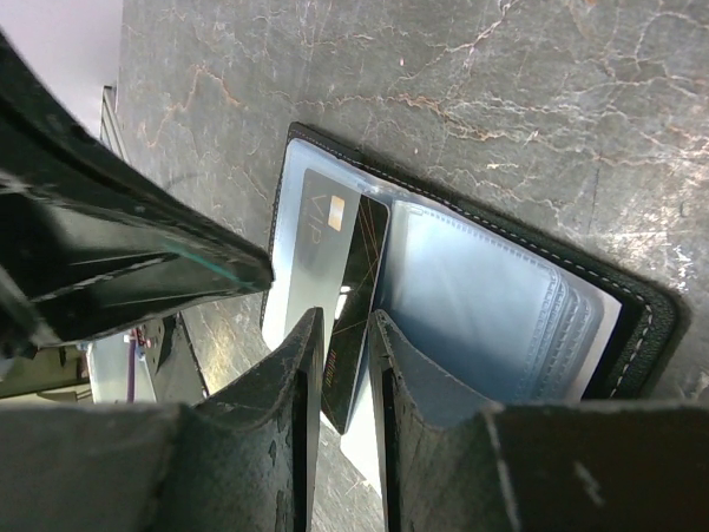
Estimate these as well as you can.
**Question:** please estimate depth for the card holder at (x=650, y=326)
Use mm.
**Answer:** It's 88 mm away.

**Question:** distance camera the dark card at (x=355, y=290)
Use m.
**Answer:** It's roughly 0.154 m from the lens.

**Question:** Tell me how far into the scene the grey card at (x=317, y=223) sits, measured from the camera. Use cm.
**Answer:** 17.0 cm or so.

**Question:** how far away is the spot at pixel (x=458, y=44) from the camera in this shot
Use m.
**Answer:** Somewhere near 0.126 m.

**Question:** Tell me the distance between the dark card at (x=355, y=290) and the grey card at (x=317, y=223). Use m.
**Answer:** Straight line: 0.032 m.

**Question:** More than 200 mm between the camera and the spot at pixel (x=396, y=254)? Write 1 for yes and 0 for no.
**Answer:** 0

